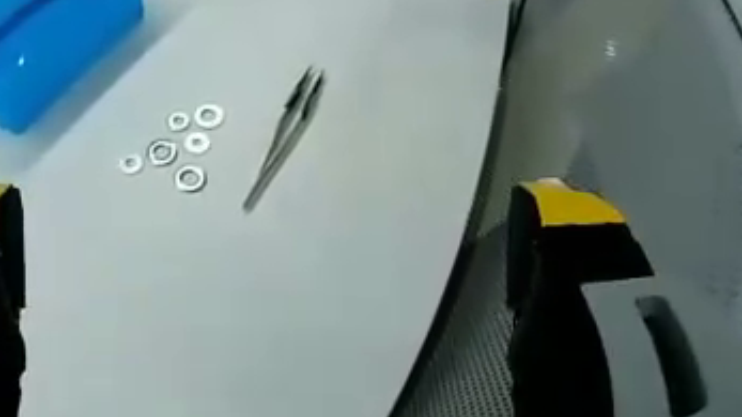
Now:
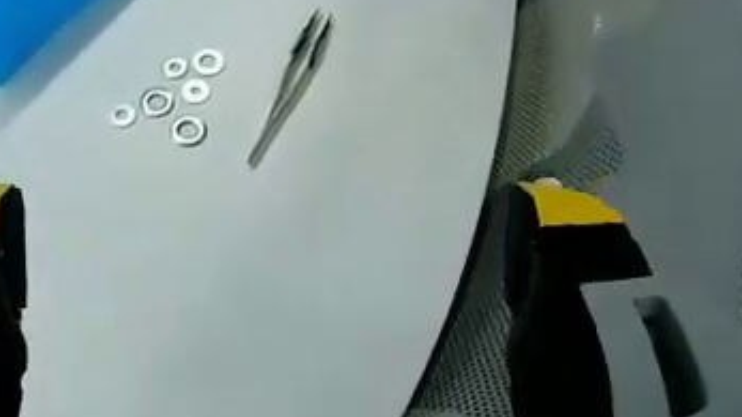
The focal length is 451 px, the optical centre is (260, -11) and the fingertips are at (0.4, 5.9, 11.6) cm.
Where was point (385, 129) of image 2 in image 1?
[371, 176]
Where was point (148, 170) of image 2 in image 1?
[152, 213]
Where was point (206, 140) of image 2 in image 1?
[206, 187]
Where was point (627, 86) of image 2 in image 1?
[613, 127]
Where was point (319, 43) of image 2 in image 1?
[312, 97]
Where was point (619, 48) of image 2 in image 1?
[608, 86]
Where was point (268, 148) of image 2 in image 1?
[262, 194]
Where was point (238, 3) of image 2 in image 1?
[238, 58]
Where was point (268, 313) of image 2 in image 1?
[257, 339]
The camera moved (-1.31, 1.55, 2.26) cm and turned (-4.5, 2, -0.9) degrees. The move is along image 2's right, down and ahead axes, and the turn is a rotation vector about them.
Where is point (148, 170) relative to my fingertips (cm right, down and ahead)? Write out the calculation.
Same point in image 1: (152, 213)
Lens distortion: too large to triangulate
Depth by eye: about 21.8 cm
Right of the camera: about -5.8 cm
Down from the camera: about 9.4 cm
From the fingertips = (right, down, depth) - fingertips = (-5.8, 9.4, 21.8) - (0.4, 5.9, 11.6) = (-6.2, 3.5, 10.2) cm
Between the fingers? no
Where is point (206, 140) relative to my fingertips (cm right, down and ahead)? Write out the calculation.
Same point in image 1: (206, 187)
Lens distortion: too large to triangulate
Depth by eye: about 23.4 cm
Right of the camera: about -2.9 cm
Down from the camera: about 8.2 cm
From the fingertips = (right, down, depth) - fingertips = (-2.9, 8.2, 23.4) - (0.4, 5.9, 11.6) = (-3.3, 2.3, 11.8) cm
Between the fingers? no
